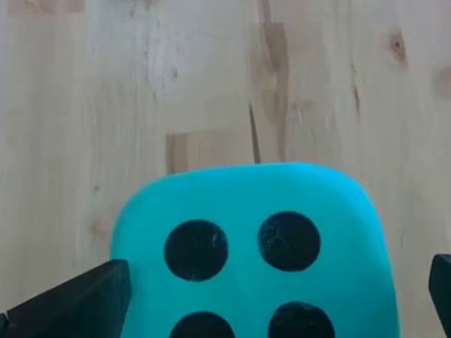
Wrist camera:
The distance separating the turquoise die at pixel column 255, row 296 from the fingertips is 1.0 centimeters.
